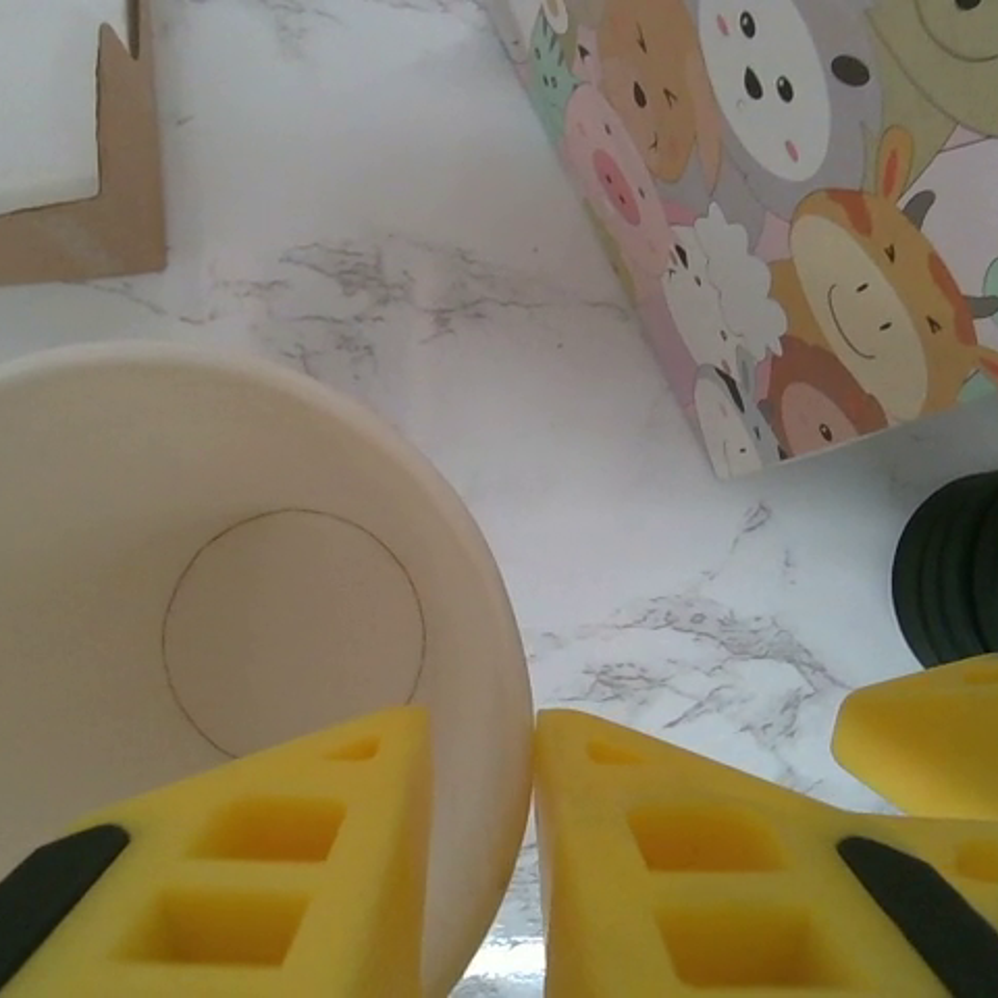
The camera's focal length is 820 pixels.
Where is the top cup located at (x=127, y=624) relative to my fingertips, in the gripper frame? left by 6.6 cm; down by 2.1 cm; forward by 4.8 cm
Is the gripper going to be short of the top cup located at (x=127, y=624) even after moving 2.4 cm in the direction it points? yes
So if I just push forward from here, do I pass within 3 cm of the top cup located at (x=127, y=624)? no
